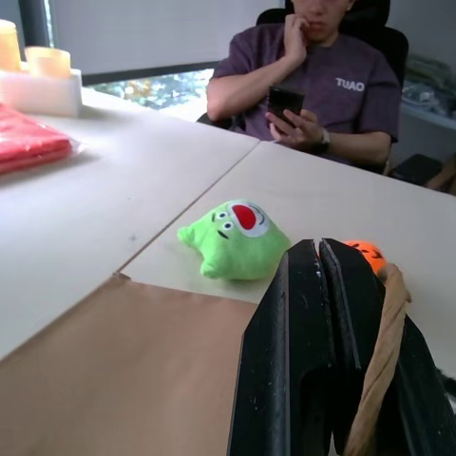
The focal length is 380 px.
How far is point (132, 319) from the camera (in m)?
0.287
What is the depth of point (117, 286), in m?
0.313
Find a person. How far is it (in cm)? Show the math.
Location: (309, 80)
Opposite edges: (229, 47), (400, 96)
Apparent size = sqrt((400 - 229)^2 + (96 - 47)^2) = 178 px
True size: about 51.1 cm
Distance = focal length * true size / apparent size = 380 * 51.1 / 178 = 109.1 cm
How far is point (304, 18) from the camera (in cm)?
96.4
